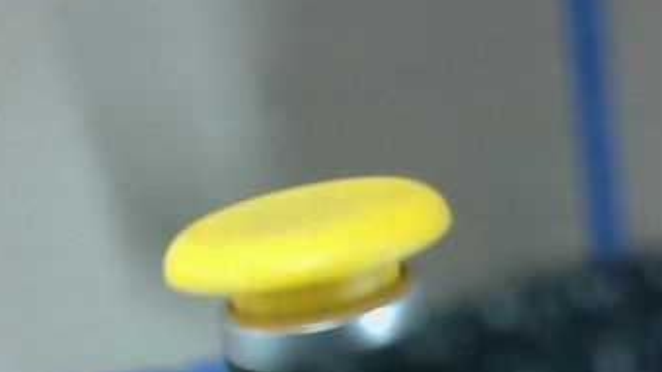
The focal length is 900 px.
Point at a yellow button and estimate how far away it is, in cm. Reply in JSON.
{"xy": [312, 252], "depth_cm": 14.6}
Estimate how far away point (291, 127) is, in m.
0.232
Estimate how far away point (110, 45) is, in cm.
22.6
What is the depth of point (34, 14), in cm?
22.3
